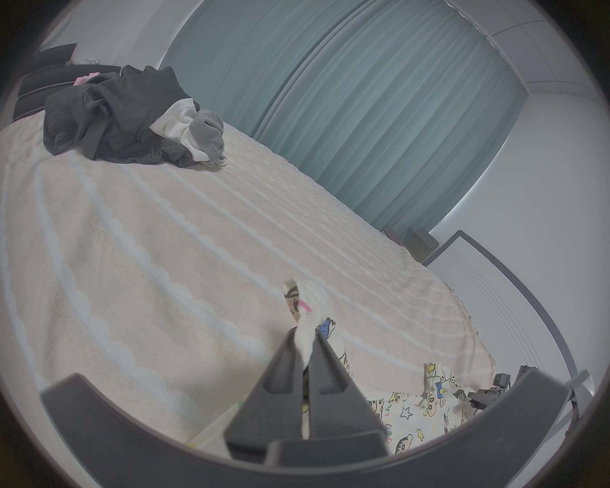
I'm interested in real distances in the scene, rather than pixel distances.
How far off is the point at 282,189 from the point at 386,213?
3.862ft

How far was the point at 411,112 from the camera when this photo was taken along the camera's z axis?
90.6 centimetres

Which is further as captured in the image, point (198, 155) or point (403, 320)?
point (403, 320)

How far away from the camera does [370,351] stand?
0.712 ft

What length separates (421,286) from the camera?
0.600 meters

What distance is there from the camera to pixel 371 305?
32.2 centimetres

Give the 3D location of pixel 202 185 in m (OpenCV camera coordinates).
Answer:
(-0.193, -0.111, 0.273)

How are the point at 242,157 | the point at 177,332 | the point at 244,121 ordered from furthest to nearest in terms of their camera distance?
the point at 244,121 → the point at 242,157 → the point at 177,332

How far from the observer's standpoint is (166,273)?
13.3cm

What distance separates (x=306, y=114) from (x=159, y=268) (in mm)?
1358

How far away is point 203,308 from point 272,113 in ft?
4.639

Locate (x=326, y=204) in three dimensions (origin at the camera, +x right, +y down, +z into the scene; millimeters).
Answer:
(98, -175, 711)

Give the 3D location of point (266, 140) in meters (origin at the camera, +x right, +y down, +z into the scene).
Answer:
(-0.302, -0.825, 1.165)

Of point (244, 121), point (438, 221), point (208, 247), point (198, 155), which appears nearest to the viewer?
point (208, 247)

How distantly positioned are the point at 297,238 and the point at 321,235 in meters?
0.105

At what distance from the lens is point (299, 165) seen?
1.240 metres

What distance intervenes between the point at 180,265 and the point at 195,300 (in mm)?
44

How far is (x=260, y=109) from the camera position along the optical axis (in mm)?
1044

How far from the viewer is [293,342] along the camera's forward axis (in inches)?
2.97

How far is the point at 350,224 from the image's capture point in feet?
2.347

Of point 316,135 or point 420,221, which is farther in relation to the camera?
point 420,221

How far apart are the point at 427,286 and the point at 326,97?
4.483 feet

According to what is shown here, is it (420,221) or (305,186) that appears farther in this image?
(420,221)
